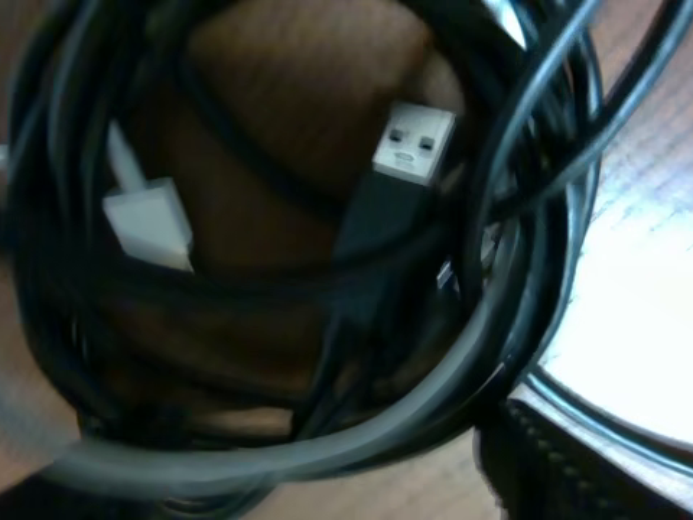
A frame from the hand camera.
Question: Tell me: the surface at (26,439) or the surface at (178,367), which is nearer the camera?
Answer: the surface at (178,367)

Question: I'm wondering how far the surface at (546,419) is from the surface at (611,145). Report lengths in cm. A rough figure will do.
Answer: 5 cm

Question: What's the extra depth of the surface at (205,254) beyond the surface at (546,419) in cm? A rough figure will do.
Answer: 2 cm

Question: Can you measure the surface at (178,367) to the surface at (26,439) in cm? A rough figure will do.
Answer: 6 cm

